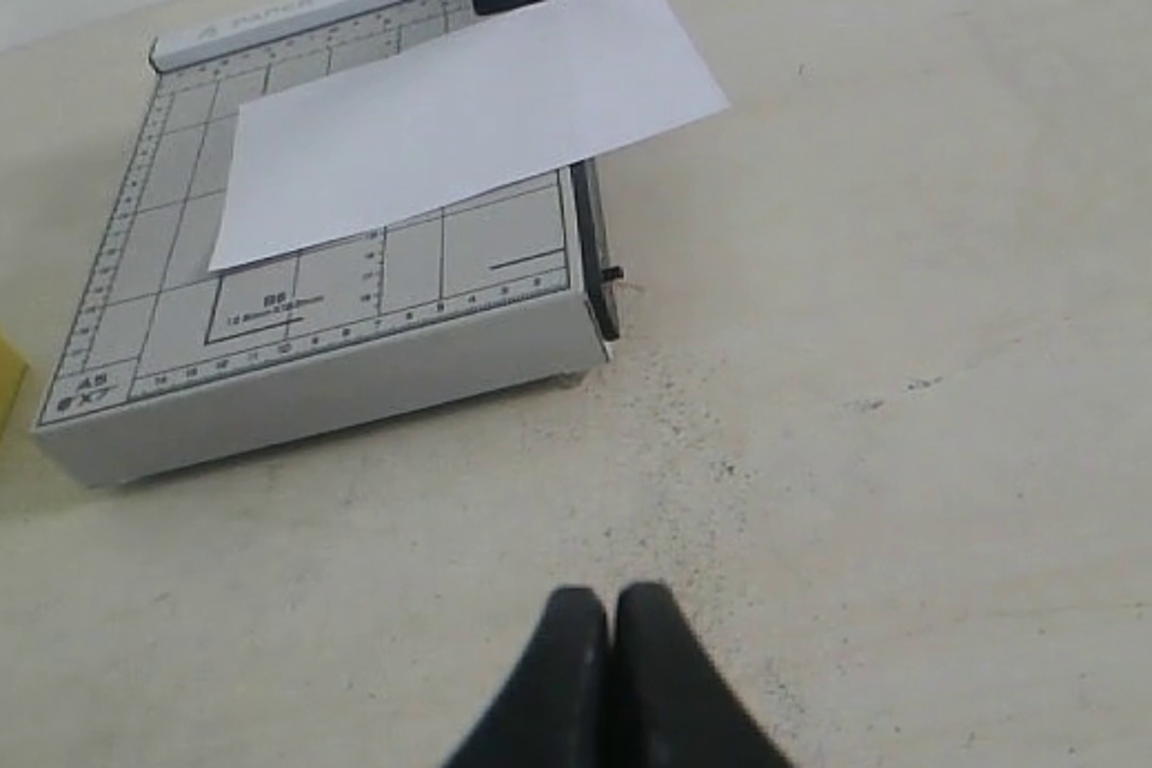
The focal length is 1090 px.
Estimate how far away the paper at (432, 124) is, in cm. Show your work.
Actual size ≈ 17.9 cm
Opposite edges: (226, 196), (686, 37)
Size in pixels = √((686 - 226)² + (196 - 37)²) = 487 px
Depth = focal length × actual size / size in pixels = 1090 × 17.9 / 487 = 40.1 cm
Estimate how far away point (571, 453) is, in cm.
32.5
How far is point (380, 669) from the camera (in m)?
0.294
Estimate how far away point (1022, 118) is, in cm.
36.8
